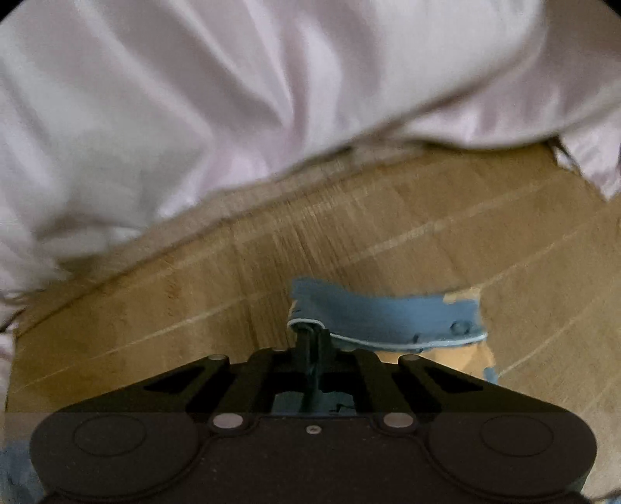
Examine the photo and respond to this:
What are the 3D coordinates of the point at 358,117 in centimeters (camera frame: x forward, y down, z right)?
(25.7, -14.9, 4.5)

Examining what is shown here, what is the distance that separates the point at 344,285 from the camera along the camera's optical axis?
8.41 inches

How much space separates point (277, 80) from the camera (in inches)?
9.22

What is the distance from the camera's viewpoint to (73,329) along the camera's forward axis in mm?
255

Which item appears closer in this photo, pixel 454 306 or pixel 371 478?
pixel 371 478

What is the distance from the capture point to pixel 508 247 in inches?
7.75

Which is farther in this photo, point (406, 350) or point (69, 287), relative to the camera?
point (69, 287)

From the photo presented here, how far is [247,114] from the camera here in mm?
266

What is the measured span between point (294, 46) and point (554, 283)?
29.9 cm

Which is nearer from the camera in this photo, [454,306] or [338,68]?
[454,306]

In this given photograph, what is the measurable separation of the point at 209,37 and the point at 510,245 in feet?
1.030

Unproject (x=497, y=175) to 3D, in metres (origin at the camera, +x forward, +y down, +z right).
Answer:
(0.240, -0.095, 0.186)

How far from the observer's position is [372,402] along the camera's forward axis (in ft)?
0.209

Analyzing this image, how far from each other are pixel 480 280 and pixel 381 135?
0.191 meters

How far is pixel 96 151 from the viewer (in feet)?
0.700

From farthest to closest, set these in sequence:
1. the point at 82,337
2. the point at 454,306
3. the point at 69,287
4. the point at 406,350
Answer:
the point at 69,287 → the point at 82,337 → the point at 454,306 → the point at 406,350

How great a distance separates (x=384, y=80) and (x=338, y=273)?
183 millimetres

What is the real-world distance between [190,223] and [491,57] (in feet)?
1.170

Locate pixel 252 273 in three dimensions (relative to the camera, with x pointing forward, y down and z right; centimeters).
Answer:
(23.9, 0.4, -5.0)

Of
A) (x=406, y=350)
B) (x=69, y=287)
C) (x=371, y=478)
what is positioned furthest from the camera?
(x=69, y=287)

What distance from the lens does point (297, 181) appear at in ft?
0.947

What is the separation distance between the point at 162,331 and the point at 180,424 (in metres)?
0.207

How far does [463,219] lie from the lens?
0.221 metres
